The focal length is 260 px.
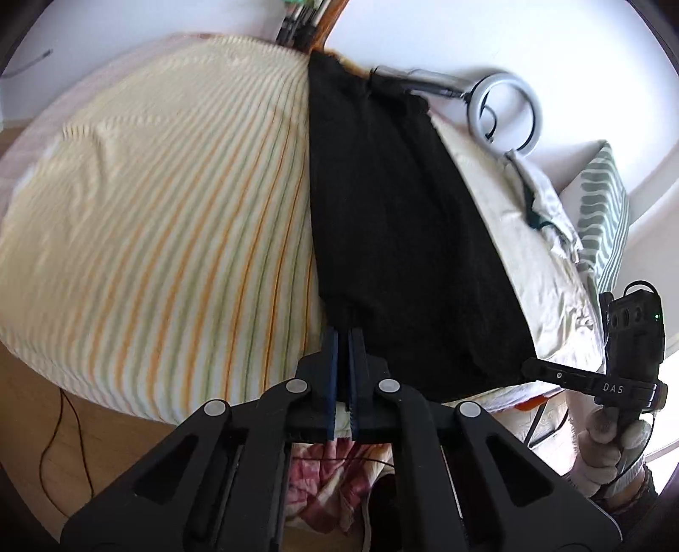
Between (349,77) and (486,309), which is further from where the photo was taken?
(349,77)

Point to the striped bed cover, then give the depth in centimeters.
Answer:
[161, 204], 12.8 centimeters

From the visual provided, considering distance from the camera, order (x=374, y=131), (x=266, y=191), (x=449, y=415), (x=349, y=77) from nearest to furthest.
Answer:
(x=449, y=415) → (x=266, y=191) → (x=374, y=131) → (x=349, y=77)

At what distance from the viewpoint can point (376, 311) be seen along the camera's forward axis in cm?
14.0

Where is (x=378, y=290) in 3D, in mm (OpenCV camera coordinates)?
(21, 13, 150)

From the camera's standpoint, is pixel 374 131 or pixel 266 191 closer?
pixel 266 191

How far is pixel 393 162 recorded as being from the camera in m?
0.238

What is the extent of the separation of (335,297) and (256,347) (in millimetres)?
48

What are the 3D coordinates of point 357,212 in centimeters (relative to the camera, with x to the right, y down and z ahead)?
(1.1, -3.7, 17.9)

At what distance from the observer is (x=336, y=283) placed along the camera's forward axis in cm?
14.1

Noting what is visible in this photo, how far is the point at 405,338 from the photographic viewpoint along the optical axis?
0.142m

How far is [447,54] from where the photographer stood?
41.6cm

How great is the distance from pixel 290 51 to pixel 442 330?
51.9cm

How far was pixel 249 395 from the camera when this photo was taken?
0.107m

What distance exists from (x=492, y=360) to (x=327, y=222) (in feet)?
0.492

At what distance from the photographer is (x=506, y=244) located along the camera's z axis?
0.287 metres

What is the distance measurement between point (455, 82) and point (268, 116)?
528mm

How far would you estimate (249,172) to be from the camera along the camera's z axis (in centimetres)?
16.8

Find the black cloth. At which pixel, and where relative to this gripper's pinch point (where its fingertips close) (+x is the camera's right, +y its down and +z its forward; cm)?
(399,237), offset (4.1, -5.6, 5.3)
